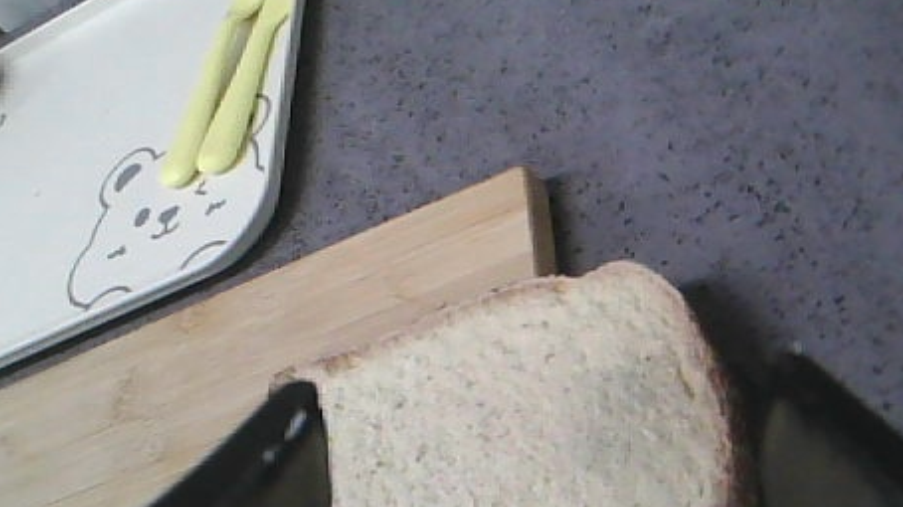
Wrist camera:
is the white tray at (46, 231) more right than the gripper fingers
no

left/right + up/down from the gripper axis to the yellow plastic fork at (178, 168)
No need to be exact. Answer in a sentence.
It's 7 in left and 3 in down.

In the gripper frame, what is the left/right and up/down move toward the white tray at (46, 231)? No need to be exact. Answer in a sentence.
The gripper should go 10 in left and 5 in down.

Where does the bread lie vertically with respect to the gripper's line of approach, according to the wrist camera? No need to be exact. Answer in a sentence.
You need 3 in down.

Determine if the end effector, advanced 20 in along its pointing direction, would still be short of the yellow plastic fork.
no

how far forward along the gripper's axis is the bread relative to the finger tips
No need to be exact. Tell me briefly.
Approximately 4 in.

